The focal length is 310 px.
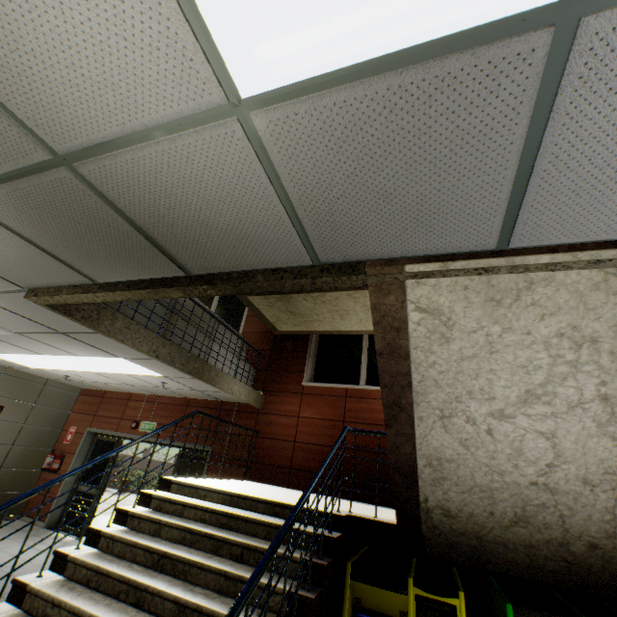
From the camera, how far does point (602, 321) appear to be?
1.60 m

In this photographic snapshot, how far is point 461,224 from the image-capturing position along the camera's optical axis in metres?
1.48

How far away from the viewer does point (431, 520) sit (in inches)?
112

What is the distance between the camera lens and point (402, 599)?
2.09 metres

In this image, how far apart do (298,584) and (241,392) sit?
402cm

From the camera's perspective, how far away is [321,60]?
98 centimetres

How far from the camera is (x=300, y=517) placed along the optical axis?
11.9 ft

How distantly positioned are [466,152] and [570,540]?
3.10 meters

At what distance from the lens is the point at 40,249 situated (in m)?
2.29

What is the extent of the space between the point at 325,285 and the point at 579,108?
4.44ft

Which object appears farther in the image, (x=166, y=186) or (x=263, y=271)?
(x=263, y=271)

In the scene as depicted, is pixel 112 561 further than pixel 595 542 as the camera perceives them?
Yes

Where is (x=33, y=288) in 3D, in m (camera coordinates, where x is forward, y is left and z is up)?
(3.00, 2.68, 0.19)

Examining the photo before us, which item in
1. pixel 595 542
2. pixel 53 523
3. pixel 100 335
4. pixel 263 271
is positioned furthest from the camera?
pixel 53 523

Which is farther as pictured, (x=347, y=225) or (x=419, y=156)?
(x=347, y=225)

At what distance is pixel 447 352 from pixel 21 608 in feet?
13.8

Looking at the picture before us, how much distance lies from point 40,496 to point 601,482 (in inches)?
437

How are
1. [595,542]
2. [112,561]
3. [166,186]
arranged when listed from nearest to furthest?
1. [166,186]
2. [595,542]
3. [112,561]

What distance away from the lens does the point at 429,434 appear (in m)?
2.34

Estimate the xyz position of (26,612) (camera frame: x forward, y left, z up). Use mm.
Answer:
(2676, 2446, -2638)

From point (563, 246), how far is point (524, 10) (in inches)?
43.2

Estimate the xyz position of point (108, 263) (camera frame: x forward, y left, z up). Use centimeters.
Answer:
(232, 151, 34)

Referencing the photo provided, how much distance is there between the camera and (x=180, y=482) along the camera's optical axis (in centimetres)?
428
